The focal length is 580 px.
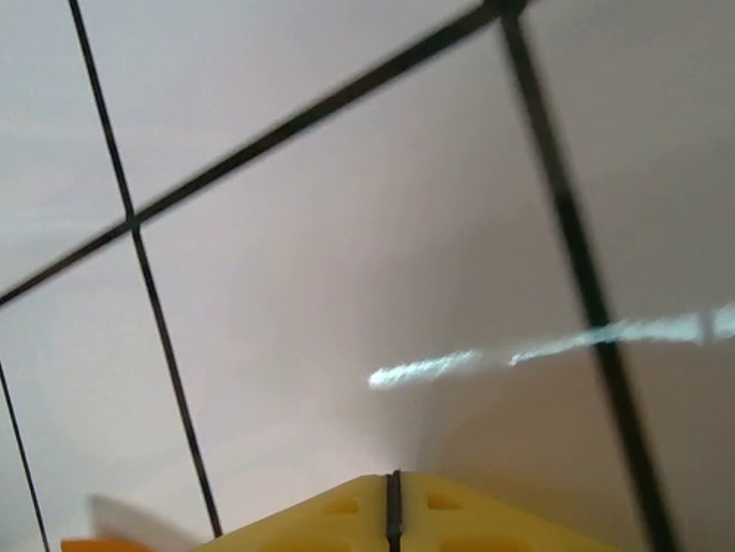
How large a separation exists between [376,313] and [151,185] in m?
0.067

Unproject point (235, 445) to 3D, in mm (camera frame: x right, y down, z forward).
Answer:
(-29, 38, 129)

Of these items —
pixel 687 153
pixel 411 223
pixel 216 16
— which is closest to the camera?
pixel 687 153

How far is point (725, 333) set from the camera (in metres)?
0.069

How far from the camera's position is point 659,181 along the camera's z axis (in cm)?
7.2

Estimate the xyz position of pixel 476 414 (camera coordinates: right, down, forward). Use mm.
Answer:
(17, 22, 92)

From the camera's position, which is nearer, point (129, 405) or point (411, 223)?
point (411, 223)

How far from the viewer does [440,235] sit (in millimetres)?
92

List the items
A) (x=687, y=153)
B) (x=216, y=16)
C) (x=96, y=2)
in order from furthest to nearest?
(x=96, y=2) → (x=216, y=16) → (x=687, y=153)

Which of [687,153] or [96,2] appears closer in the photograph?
[687,153]

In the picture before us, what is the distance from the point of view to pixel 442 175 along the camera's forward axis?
0.296 feet

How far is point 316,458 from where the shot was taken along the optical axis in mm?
114

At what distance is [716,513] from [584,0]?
0.068m

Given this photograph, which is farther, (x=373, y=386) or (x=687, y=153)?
(x=373, y=386)

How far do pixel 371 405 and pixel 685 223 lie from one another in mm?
59

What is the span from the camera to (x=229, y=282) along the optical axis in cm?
12.3

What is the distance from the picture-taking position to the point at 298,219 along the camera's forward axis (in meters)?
0.109

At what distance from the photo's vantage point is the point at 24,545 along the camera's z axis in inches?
8.18

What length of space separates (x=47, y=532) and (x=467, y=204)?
0.190m

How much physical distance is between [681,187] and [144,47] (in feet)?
0.372

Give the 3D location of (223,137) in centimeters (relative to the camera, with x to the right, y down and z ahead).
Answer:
(-2.9, -2.8, 11.8)

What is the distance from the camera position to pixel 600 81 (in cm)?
7.5
